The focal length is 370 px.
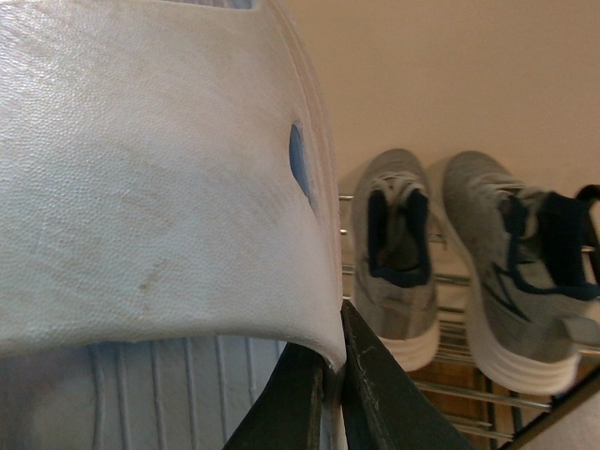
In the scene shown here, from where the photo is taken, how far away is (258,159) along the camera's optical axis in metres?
0.069

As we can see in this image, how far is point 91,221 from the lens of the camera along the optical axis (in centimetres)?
5.6

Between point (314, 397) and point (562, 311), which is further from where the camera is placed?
point (562, 311)

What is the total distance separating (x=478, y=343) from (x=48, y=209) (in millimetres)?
337

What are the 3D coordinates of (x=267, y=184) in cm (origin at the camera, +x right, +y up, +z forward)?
(-0.6, 0.8, 6.8)

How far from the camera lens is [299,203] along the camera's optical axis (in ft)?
0.243

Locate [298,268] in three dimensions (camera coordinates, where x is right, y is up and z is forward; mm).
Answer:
(0, -7, 69)

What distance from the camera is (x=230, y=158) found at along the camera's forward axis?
6.5 centimetres

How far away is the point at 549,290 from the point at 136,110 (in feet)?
0.908

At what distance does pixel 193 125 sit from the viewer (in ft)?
0.211

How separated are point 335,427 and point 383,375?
2.3 cm

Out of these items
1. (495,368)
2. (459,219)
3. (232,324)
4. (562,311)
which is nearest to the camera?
(232,324)

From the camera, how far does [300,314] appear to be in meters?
0.068

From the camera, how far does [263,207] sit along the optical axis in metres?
0.066

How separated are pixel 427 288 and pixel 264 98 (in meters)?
0.232

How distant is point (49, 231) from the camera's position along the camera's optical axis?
0.055 m

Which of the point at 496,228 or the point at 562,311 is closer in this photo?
the point at 562,311

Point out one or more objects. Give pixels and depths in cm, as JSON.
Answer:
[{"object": "pale blue sandal", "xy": [158, 169], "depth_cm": 6.0}]
